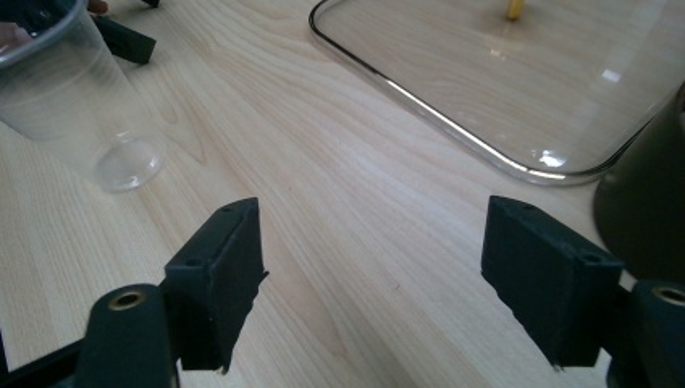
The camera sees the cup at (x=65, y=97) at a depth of 154 millimetres.
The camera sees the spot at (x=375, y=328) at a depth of 153 millimetres.
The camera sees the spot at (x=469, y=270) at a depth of 163 millimetres.
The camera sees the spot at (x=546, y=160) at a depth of 193 millimetres.
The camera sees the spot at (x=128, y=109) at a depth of 189 millimetres.
